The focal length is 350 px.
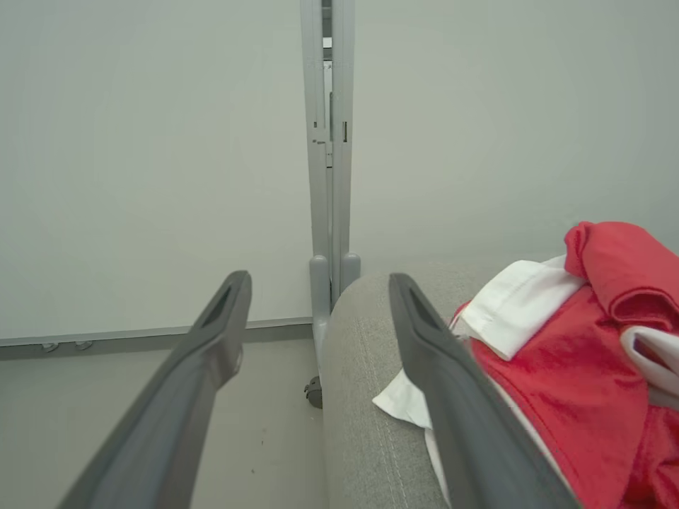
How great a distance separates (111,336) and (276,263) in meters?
0.427

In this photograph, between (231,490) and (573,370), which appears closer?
(573,370)

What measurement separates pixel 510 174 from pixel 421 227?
19.5cm

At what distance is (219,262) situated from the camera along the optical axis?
705mm

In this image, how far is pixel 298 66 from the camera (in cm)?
57.1

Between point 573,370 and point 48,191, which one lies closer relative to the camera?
point 573,370

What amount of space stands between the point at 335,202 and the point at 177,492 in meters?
0.645

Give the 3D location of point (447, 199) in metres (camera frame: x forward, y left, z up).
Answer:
(0.712, -0.213, 0.110)

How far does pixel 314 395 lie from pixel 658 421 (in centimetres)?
54.3

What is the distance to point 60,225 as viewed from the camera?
61.9 centimetres

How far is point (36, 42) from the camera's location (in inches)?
19.16

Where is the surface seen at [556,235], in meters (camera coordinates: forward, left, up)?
(0.784, -0.464, 0.041)

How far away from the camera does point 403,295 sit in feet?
0.327

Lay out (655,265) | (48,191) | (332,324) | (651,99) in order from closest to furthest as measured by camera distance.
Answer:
1. (655,265)
2. (332,324)
3. (48,191)
4. (651,99)

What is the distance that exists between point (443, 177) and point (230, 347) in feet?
2.190

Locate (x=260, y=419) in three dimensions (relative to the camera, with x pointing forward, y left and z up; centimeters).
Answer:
(64.0, 14.8, -31.1)

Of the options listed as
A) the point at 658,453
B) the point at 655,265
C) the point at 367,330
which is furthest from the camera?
the point at 367,330

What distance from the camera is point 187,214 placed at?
65.0 centimetres

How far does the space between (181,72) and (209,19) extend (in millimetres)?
93

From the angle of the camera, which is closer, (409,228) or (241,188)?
(241,188)

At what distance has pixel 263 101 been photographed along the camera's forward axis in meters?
0.585

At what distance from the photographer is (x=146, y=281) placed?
0.699 meters

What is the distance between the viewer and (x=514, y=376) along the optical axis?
0.222m
